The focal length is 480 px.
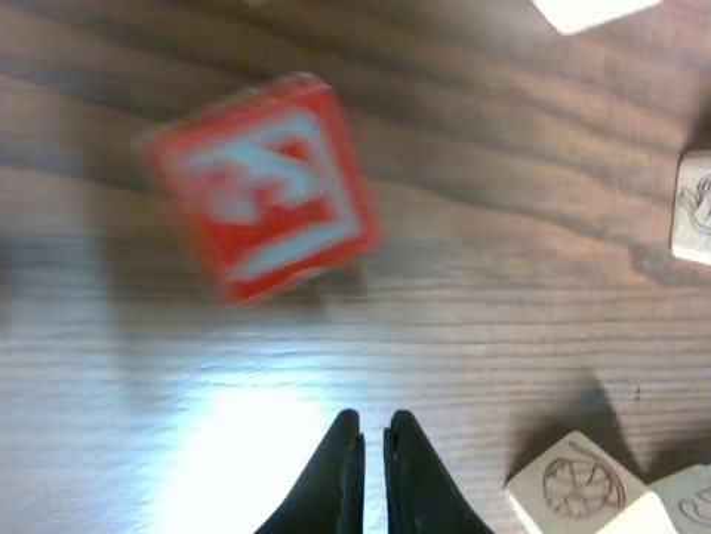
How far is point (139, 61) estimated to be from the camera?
0.319ft

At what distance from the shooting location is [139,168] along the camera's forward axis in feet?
0.333

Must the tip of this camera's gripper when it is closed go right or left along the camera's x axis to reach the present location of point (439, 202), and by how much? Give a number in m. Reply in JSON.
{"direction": "right", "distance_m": 0.019}

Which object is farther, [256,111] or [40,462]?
[40,462]

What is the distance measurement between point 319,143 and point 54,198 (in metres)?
0.059

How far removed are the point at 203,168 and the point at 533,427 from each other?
121mm

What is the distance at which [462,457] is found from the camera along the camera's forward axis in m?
0.139

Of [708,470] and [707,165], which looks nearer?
[707,165]

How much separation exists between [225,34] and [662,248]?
0.133 m

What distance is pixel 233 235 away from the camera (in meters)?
0.080

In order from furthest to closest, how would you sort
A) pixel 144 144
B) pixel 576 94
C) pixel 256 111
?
pixel 576 94, pixel 144 144, pixel 256 111

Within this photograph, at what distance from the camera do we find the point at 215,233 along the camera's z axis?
7.9 centimetres

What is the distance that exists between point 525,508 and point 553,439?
0.92 inches

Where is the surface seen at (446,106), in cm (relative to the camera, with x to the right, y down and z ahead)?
(2.2, -3.9, 11.5)

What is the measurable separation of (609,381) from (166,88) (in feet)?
0.480

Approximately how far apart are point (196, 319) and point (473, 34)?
0.093 metres

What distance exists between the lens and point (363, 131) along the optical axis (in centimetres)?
11.1

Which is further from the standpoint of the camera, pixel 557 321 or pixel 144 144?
pixel 557 321

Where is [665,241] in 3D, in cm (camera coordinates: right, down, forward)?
(9.3, -0.8, 14.0)

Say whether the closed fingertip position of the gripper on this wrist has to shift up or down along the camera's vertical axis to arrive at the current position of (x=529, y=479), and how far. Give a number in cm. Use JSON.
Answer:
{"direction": "down", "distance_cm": 3.0}

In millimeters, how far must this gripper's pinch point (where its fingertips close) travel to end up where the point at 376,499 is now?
51

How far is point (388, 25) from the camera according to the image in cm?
10.7

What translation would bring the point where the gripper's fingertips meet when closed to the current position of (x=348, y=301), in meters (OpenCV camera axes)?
(-0.004, -0.025, 0.025)

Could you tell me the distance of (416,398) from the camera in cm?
13.1

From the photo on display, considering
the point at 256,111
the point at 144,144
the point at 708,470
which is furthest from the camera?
the point at 708,470

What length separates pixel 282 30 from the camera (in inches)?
4.03

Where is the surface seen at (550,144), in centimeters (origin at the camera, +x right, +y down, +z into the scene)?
(5.1, -3.2, 12.4)
